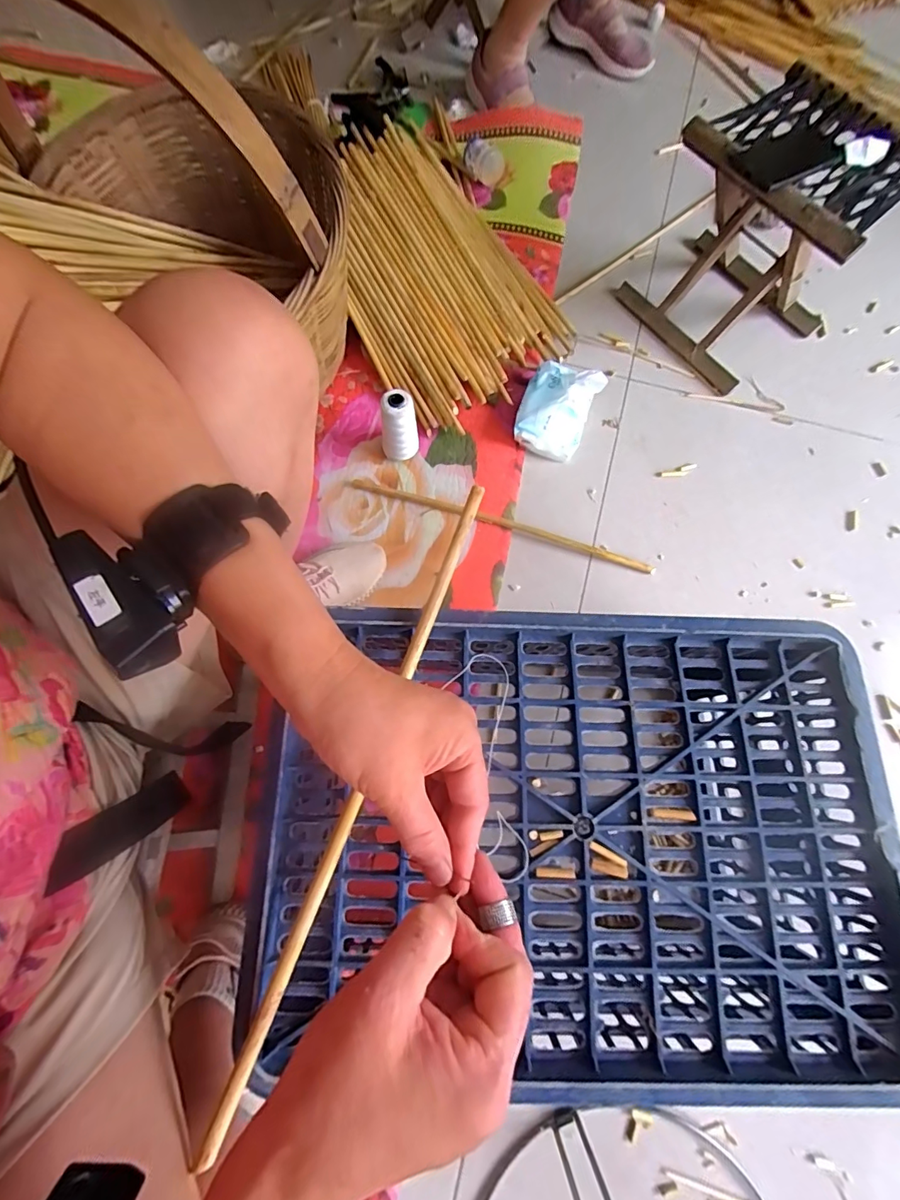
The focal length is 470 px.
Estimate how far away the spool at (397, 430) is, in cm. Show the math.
Edge pixels: (398, 389), (401, 462)
Physical size ≈ 10.8 cm
Size in the image = √((401 - 398)² + (462 - 389)²) = 73 px
Depth = focal length × physical size / size in the image = 470 × 10.8 / 73 = 69.5 cm
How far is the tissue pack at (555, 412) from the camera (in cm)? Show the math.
Edge pixels: (576, 368), (536, 456)
Physical size ≈ 15.3 cm
Size in the image = √((576 - 536)² + (456 - 368)²) = 97 px
Depth = focal length × physical size / size in the image = 470 × 15.3 / 97 = 74.1 cm
